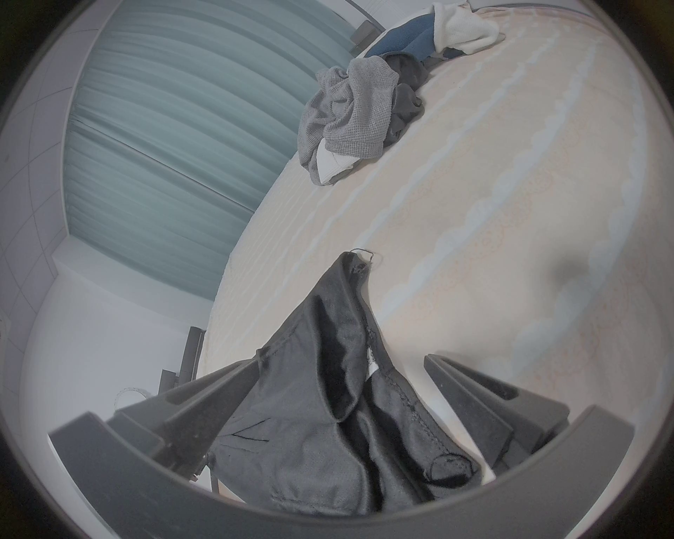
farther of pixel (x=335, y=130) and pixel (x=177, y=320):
pixel (x=177, y=320)
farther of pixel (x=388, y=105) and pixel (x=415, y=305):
pixel (x=388, y=105)
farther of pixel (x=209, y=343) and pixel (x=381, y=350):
pixel (x=209, y=343)
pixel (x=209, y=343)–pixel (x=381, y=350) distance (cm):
98
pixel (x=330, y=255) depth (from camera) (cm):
22
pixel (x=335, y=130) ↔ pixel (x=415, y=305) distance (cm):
24
